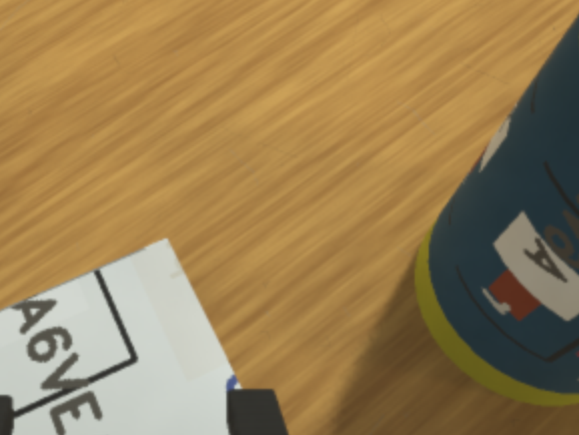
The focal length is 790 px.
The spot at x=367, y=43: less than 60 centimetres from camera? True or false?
true
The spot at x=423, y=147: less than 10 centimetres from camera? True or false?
false
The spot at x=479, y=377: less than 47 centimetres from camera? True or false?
true
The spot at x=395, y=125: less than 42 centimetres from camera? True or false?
true
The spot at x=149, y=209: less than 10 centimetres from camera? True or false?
false
